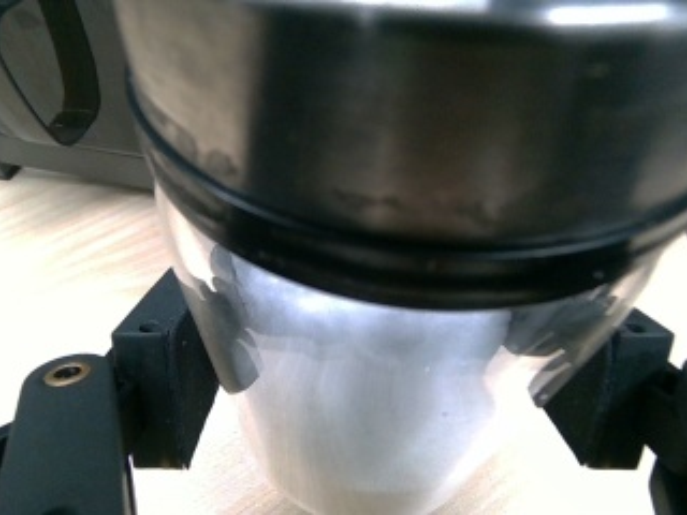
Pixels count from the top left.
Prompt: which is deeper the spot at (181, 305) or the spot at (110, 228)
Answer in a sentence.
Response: I think the spot at (110, 228).

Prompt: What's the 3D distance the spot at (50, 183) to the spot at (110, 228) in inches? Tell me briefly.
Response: Roughly 2.0 inches.

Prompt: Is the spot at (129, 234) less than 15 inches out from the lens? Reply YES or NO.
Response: YES

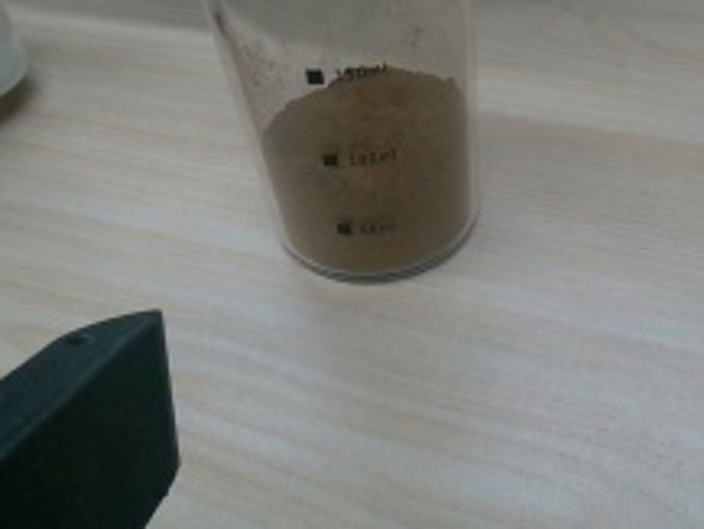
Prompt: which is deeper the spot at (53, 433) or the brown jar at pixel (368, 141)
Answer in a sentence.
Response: I think the brown jar at pixel (368, 141).

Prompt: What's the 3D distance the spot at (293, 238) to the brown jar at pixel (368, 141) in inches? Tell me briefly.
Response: Roughly 1.8 inches.

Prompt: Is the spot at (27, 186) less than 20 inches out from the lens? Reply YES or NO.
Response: YES

